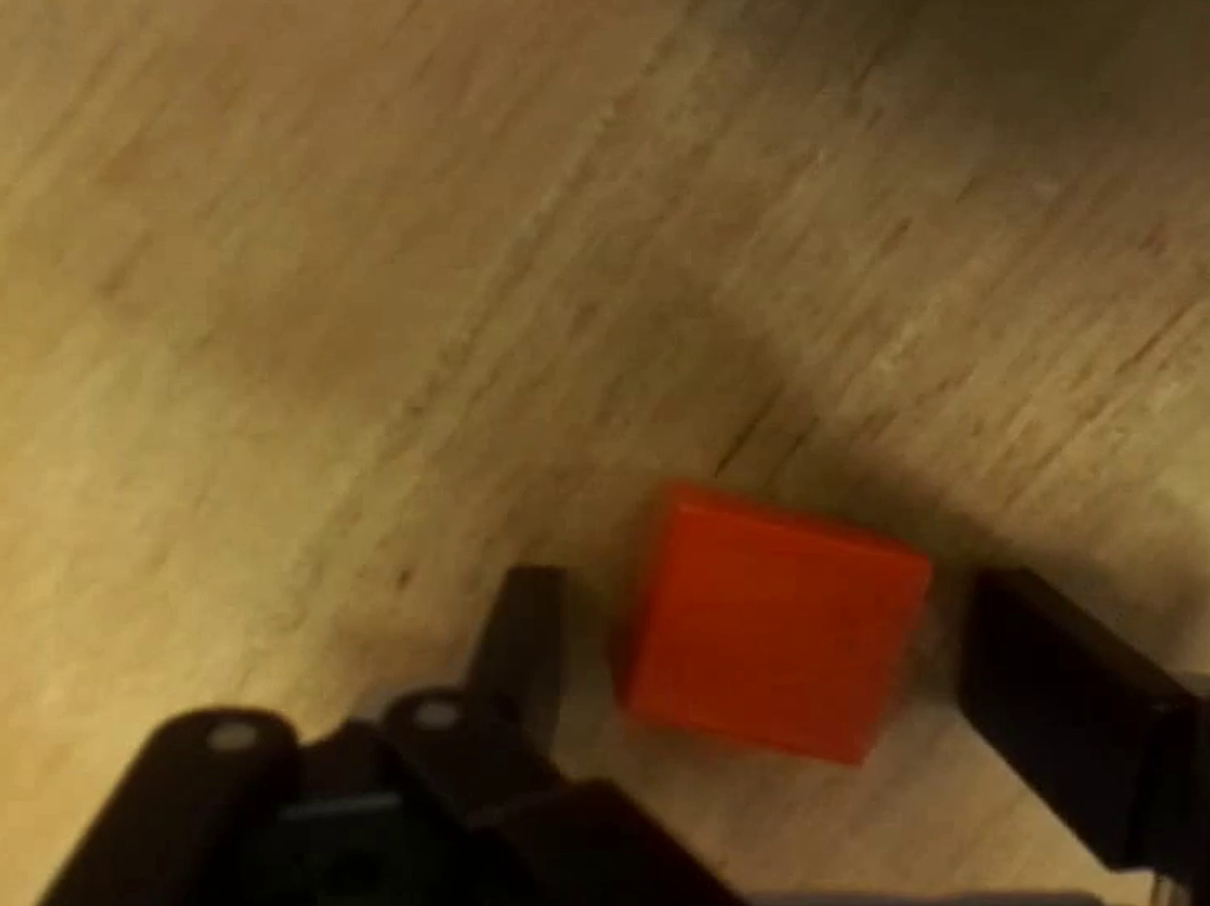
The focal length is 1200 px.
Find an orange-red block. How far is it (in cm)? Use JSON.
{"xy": [782, 604], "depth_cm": 14.4}
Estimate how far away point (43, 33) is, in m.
0.14
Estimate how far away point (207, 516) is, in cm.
15.6
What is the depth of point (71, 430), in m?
0.15
